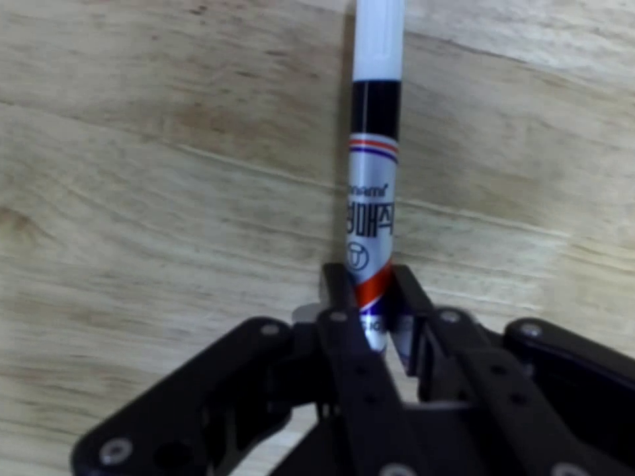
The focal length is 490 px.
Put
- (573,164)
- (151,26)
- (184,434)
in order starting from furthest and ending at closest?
(573,164), (151,26), (184,434)

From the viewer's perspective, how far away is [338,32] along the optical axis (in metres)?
0.157

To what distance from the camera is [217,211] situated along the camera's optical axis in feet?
0.554

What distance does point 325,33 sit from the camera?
156mm

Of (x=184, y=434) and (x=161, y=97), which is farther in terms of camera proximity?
(x=161, y=97)

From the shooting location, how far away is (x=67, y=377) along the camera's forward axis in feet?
0.596

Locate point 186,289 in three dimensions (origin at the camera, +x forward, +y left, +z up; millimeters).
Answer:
(176, 49, -19)

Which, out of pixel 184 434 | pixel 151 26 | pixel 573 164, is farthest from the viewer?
pixel 573 164

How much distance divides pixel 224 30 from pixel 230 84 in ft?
0.055

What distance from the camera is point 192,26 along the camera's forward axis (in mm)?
152

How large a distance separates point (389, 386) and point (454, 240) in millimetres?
97

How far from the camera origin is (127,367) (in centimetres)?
18.3

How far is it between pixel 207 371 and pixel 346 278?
6.4cm

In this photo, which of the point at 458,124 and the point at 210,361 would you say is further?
the point at 458,124

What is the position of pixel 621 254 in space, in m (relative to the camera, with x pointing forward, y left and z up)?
(0.187, -0.111, -0.006)

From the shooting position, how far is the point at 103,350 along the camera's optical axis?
18.0 centimetres

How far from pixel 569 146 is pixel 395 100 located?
0.220ft

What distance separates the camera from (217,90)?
0.158 metres

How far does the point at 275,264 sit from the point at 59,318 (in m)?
0.083

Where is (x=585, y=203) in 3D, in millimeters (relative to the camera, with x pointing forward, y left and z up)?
(180, -94, 12)

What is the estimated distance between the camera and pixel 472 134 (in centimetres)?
17.0

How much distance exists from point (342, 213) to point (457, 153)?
1.74 inches
